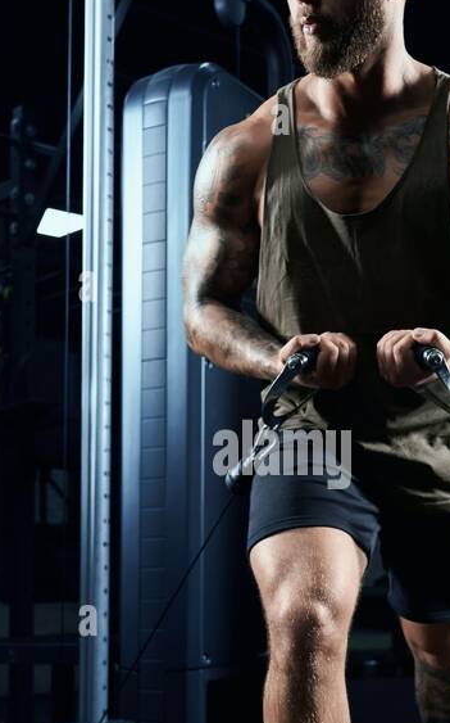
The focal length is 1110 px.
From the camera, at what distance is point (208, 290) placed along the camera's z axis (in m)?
1.64

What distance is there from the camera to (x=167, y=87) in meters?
2.51

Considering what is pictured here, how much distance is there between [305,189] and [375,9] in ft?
0.79

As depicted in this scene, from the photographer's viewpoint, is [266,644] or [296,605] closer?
[296,605]

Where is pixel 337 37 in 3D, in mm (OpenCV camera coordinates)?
(148, -415, 1513)

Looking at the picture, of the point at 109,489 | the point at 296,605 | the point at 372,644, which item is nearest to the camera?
the point at 296,605

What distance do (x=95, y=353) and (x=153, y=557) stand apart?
0.46 metres

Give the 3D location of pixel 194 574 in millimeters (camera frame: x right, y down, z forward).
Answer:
(-65, 442, 2284)

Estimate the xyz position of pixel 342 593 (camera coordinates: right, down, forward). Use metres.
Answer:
(0.15, 0.30, 1.39)

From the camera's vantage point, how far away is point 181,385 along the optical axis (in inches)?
92.6

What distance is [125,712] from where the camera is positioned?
231 centimetres

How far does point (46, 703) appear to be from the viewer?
4793mm

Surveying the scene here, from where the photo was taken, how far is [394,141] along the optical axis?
1597 millimetres

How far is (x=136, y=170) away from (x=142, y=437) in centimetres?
58

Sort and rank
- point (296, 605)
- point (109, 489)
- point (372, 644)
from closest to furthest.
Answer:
point (296, 605), point (109, 489), point (372, 644)

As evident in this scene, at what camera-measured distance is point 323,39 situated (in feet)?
4.96

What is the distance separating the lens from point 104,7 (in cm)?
229

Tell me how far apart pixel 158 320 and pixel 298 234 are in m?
0.90

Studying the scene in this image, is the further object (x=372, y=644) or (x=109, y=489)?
(x=372, y=644)

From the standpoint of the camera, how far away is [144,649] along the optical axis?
225 cm

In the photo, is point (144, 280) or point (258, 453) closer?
point (258, 453)

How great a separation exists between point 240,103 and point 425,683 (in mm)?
1379

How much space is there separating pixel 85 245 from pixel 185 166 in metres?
0.38
